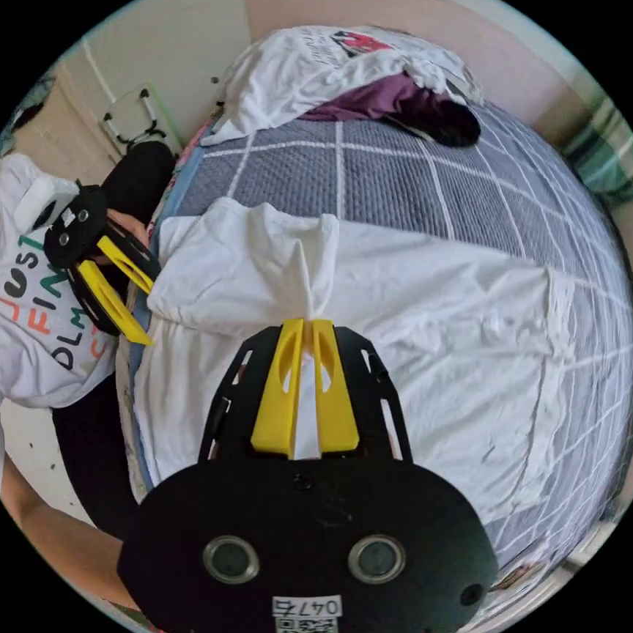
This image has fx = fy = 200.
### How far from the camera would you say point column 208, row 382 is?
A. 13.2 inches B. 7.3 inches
B. 7.3 inches

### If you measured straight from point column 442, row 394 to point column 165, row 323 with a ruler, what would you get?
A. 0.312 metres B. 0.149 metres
A. 0.312 metres

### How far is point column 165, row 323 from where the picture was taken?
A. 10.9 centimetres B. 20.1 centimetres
B. 20.1 centimetres

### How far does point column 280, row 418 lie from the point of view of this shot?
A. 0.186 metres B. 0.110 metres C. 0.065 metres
C. 0.065 metres

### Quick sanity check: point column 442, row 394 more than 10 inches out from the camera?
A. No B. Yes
A. No

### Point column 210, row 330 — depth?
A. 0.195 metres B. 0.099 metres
A. 0.195 metres

